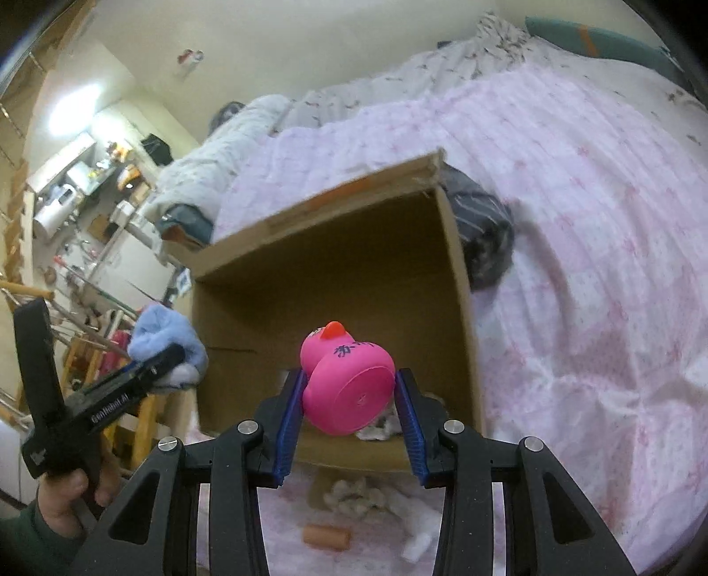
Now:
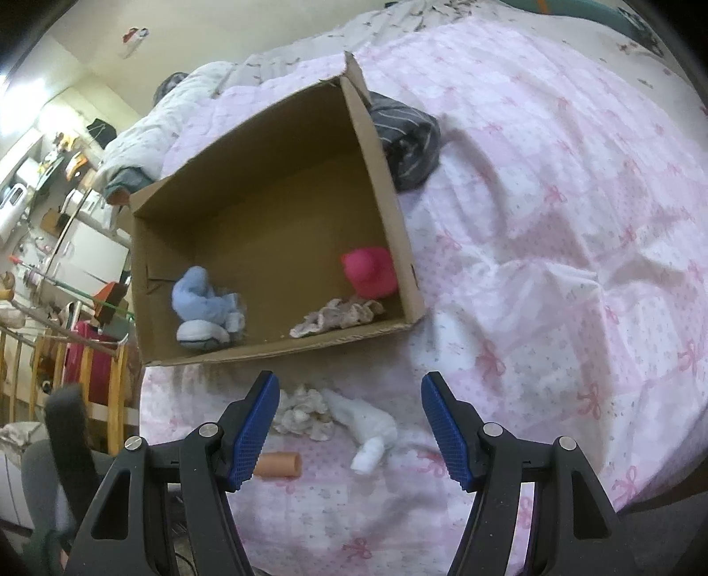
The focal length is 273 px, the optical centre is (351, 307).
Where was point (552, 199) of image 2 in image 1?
[615, 316]
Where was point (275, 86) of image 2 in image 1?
[334, 131]
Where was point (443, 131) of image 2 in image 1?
[516, 222]
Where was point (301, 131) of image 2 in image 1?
[384, 231]
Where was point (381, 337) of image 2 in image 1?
hidden
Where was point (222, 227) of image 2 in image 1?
[288, 302]
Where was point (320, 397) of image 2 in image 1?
[381, 495]
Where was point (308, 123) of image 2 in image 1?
[393, 225]
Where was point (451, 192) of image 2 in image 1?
[521, 297]
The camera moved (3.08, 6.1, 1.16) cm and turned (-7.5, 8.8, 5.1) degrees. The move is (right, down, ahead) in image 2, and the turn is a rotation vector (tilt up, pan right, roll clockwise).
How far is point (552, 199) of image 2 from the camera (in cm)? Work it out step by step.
In image 1: (615, 316)
Lens distortion: too large to triangulate
Depth by eye ≈ 18.2 cm
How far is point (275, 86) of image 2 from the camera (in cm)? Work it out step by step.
In image 1: (334, 131)
Lens distortion: too large to triangulate
Depth by eye ≈ 61.8 cm
